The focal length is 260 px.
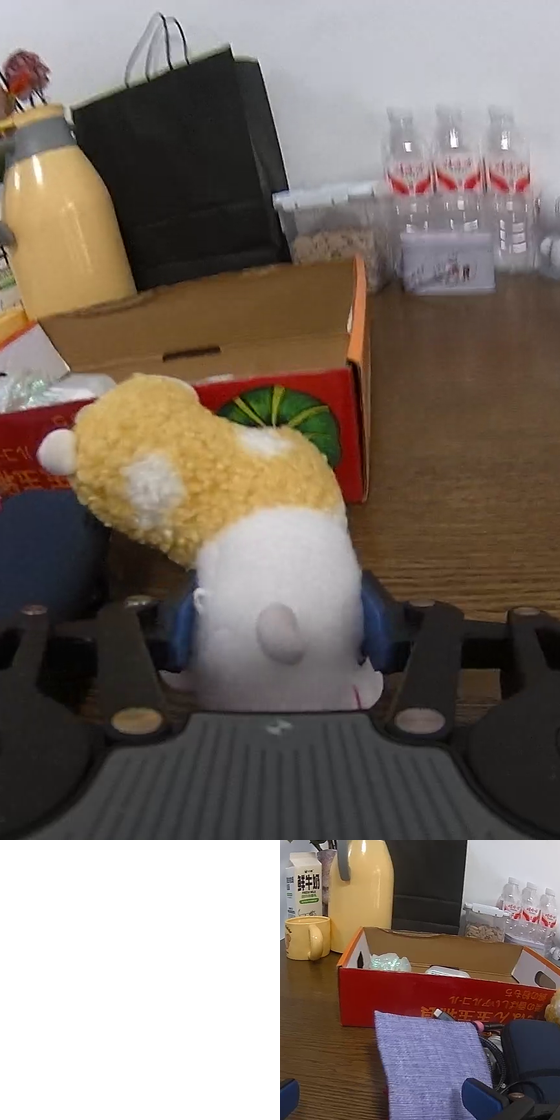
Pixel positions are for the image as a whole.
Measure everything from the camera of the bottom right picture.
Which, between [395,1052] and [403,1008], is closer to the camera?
[395,1052]

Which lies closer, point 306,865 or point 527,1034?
point 527,1034

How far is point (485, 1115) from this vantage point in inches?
4.17

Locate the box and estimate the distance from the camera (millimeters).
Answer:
[417,994], 266 millimeters

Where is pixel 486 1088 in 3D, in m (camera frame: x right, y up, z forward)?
(0.034, -0.052, 0.117)

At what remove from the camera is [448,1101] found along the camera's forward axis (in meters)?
0.151

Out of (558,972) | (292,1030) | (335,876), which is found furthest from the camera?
(335,876)

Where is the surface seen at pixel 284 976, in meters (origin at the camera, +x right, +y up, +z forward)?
(-0.227, 0.012, 0.390)

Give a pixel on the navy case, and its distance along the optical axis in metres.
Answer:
[540, 1052], 0.199 metres

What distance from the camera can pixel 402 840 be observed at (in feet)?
1.889

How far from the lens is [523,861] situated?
67.8 centimetres

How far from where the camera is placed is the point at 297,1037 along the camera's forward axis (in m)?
0.245

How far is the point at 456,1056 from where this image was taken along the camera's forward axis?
190 mm

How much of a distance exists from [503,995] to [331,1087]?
0.201 m

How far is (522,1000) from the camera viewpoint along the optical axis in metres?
0.281

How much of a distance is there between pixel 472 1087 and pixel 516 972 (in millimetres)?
422

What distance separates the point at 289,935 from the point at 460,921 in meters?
0.430

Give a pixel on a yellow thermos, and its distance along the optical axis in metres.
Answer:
[361, 881], 0.468 metres

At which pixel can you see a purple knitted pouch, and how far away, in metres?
(427, 1073), 0.162 metres

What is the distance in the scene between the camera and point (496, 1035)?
27.3cm

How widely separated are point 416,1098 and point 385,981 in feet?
0.456
